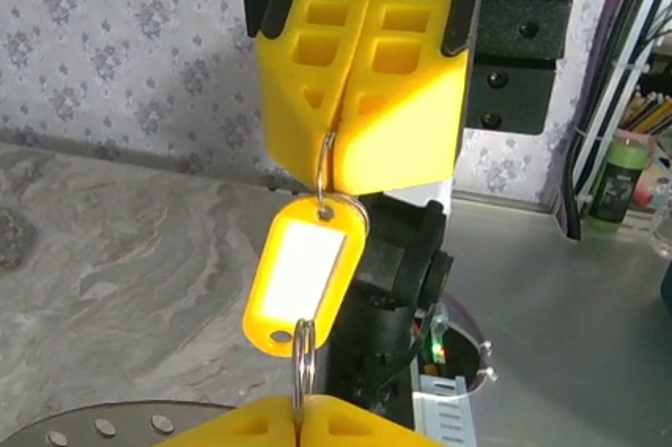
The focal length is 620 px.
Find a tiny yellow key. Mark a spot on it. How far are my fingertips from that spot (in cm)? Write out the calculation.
Where the fingertips would meet: pixel (294, 434), depth ~ 9.3 cm
Tiny yellow key: pixel (315, 241), depth ~ 13.7 cm
Forward = object depth - fingertip depth = 13.7 - 9.3 = 4.4 cm
Right of the fingertips ~ 0.5 cm
Down from the fingertips ~ -2.6 cm
Distance = sqrt(forward**2 + right**2 + down**2) = sqrt(4.4**2 + 0.5**2 + (-2.6)**2) = 5.1 cm
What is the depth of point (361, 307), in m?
0.495
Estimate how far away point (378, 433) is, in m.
0.078
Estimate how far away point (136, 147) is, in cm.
84.1
